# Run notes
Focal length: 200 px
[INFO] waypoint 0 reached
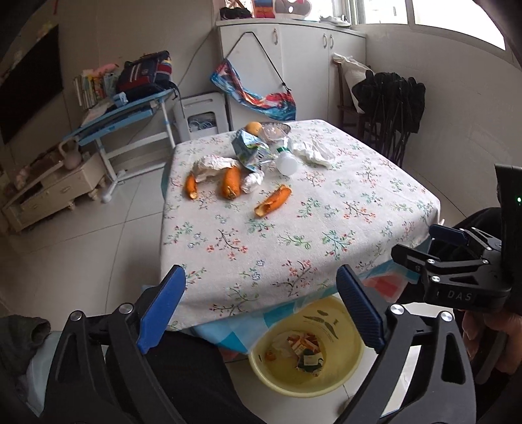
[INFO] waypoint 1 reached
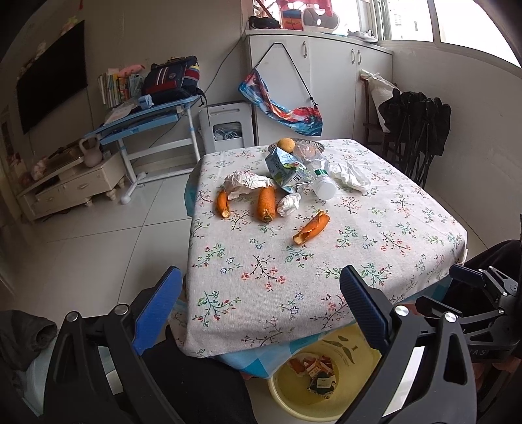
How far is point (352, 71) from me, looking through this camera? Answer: 110.7 centimetres.
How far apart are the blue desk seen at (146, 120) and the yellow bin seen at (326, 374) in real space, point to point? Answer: 139.7 centimetres.
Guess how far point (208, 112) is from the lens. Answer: 116.8 centimetres.
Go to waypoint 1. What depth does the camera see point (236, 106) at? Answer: 119.9 centimetres.
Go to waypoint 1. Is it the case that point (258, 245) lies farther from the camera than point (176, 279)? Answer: Yes.
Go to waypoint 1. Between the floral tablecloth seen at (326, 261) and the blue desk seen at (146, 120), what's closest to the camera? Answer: The floral tablecloth.
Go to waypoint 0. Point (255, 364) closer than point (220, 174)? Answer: Yes.
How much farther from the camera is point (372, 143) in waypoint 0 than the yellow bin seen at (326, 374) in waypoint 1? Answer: 91.2 centimetres.
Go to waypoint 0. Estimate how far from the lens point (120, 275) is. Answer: 70.4 centimetres.
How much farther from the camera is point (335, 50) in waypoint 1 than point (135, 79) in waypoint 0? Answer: 22.9 centimetres.
